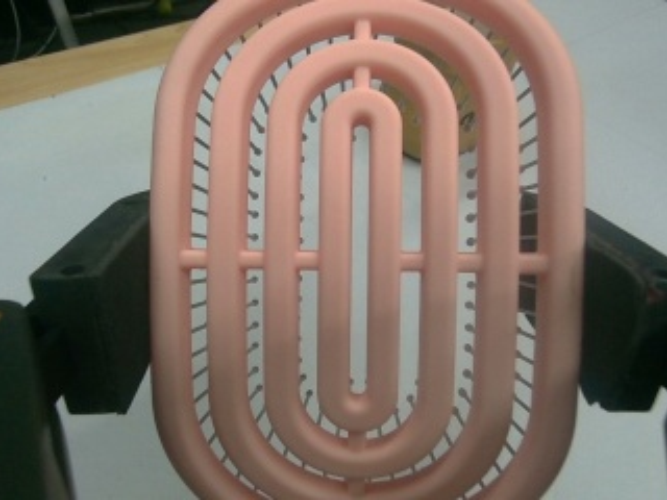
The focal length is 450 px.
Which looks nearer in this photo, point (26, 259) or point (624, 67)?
point (26, 259)

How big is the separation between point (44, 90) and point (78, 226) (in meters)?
0.173

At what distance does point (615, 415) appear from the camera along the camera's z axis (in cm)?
19.6

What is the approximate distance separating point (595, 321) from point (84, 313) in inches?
3.30

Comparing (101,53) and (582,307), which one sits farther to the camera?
(101,53)

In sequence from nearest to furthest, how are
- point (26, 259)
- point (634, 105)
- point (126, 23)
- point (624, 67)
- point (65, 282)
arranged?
point (65, 282)
point (26, 259)
point (634, 105)
point (624, 67)
point (126, 23)

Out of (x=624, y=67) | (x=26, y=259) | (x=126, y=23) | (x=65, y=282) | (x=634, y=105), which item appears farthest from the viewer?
(x=126, y=23)

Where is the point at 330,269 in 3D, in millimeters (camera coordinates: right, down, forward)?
(-1, 3, 74)

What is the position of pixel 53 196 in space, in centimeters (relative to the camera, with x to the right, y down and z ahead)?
(-15.6, -3.0, 24.6)

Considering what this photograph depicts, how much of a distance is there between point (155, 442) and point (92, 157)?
0.595 ft

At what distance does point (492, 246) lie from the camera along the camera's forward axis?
0.076 metres

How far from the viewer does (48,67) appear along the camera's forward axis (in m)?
0.360

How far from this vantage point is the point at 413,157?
293 mm

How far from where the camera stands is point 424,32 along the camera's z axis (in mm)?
78

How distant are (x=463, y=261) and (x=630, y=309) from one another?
26 mm

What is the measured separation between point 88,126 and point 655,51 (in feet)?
1.625

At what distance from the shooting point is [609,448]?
7.35 inches

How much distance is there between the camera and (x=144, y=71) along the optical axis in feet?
1.102

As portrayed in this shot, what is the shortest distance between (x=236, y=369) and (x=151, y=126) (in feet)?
0.851

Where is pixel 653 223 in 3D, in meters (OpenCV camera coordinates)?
(0.193, -0.016, 0.276)

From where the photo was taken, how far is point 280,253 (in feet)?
0.241

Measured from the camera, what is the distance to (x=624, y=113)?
354 millimetres

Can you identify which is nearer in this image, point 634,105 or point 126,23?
point 634,105
